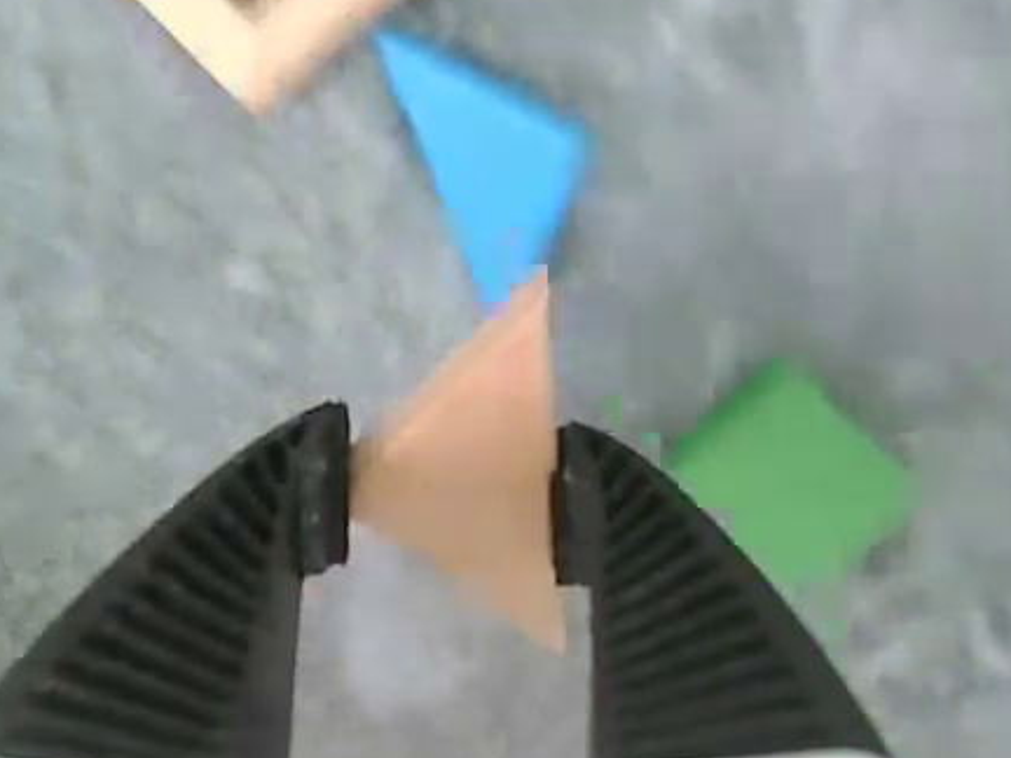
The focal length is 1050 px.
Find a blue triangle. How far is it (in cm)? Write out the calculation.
Pixel: (506, 160)
Edge pixels: (432, 171), (559, 116)
Apparent size = √((559 - 432)² + (171 - 116)²) = 138 px
Physical size ≈ 2.0 cm
Depth = focal length × physical size / apparent size = 1050 × 2.0 / 138 = 15.2 cm
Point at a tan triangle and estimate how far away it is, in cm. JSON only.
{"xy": [455, 476], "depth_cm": 12.6}
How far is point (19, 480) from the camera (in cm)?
19.3
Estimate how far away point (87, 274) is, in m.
0.175
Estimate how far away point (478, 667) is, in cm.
21.1
